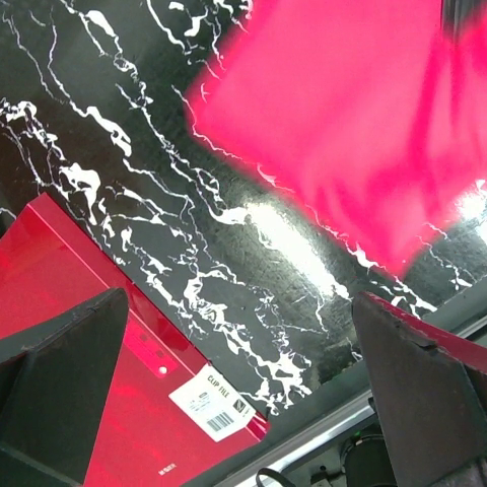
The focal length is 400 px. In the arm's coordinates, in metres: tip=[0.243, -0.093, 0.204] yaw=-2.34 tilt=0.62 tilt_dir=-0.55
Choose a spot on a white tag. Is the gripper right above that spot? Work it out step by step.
White tag: pixel (206, 398)
Spot straight below the gripper: (277, 211)
Offset right in the image ≈ -0.062 m
Offset up in the image ≈ -0.184 m
Image right, in the arm's axes = (cos(yaw), sin(yaw)) = (cos(-2.34), sin(-2.34)) = (-0.696, -0.718)
Image up, in the arm's axes = (-sin(yaw), cos(yaw)) = (0.718, -0.696)
Move = offset right * image right + offset up * image up = -0.062 * (-0.696, -0.718) + (-0.184) * (0.718, -0.696) = (-0.089, 0.173) m
New position = tip + move = (0.243, -0.093) + (-0.089, 0.173) = (0.154, 0.080) m
Distance to move = sqrt((-0.089)^2 + 0.173^2) = 0.195 m
Lined up (within 0.02 m)? 0.195 >= 0.02, so no
